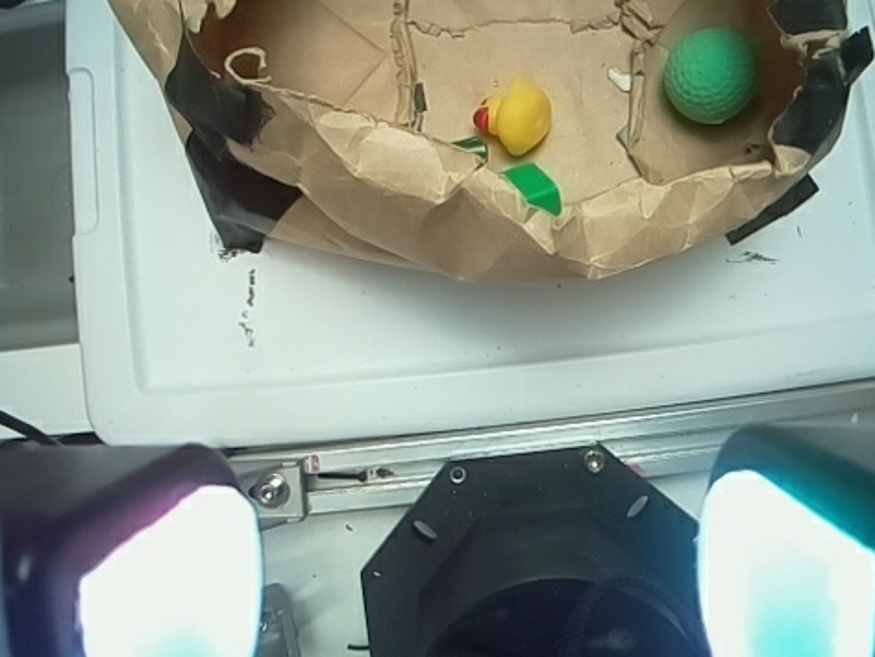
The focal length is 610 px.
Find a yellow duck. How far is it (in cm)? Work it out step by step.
Position in the image: (517, 117)
Edge pixels: (493, 96), (544, 136)
Span in the image = √((544 − 493)² + (136 − 96)²) = 65 px
Real span ≈ 3.0 cm
Depth = focal length × real span ÷ span in the image = 610 × 3.0 ÷ 65 = 28.2 cm
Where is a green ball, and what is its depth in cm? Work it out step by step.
Position in the image: (711, 76)
Edge pixels: (711, 30), (711, 123)
Span in the image = 123 − 30 = 93 px
Real span ≈ 4.0 cm
Depth = focal length × real span ÷ span in the image = 610 × 4.0 ÷ 93 = 26.2 cm
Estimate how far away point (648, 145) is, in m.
0.289
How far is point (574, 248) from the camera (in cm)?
17.3
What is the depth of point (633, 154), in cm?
28.8
